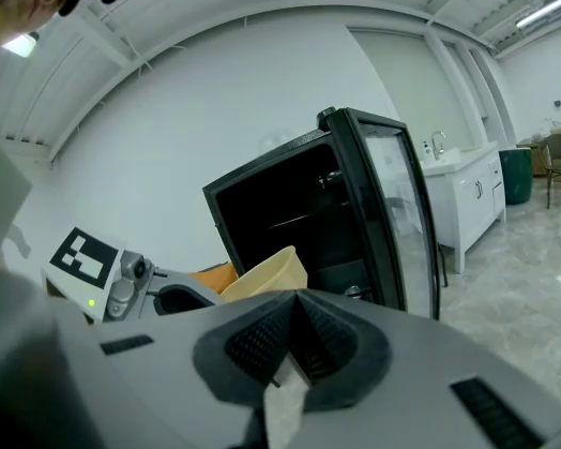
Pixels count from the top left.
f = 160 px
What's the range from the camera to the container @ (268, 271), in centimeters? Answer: ~26.4cm
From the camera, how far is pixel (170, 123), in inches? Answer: ~39.9in
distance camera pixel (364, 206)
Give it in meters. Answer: ~0.253m
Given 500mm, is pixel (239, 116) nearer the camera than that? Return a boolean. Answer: false
